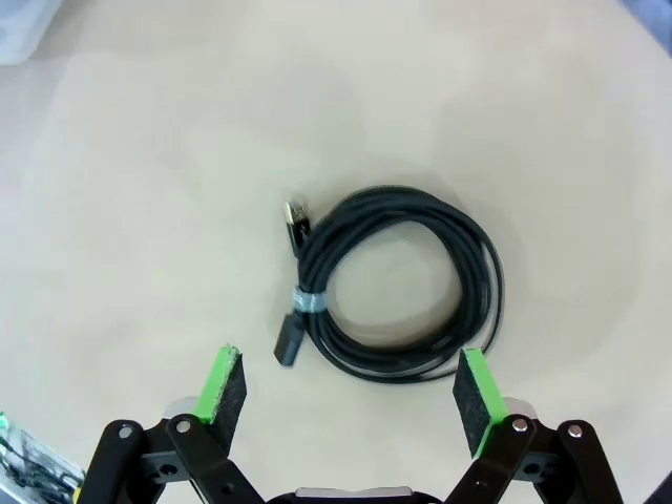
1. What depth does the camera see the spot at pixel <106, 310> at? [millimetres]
244
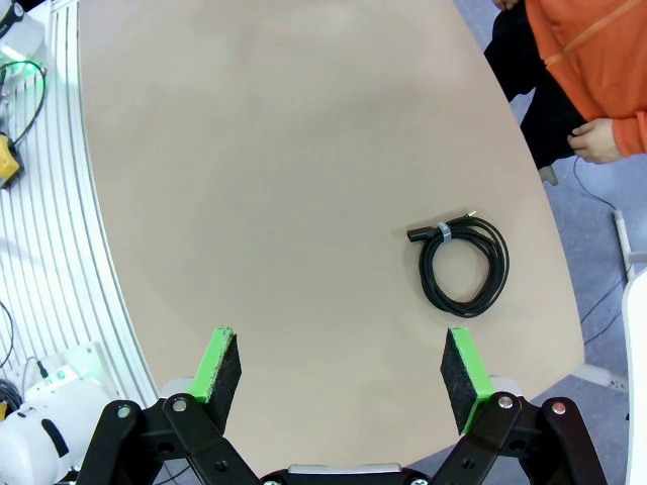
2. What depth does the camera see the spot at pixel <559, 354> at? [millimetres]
467
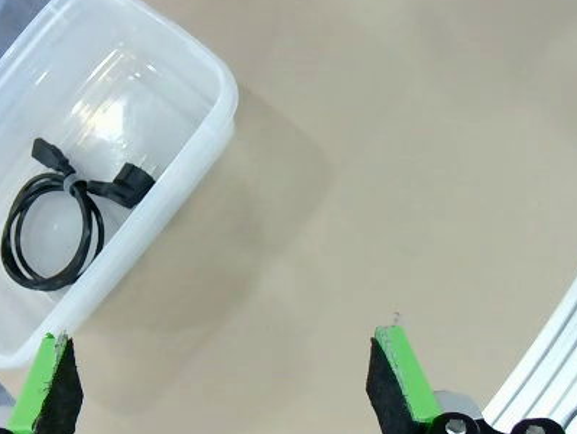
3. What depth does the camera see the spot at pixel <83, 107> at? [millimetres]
518
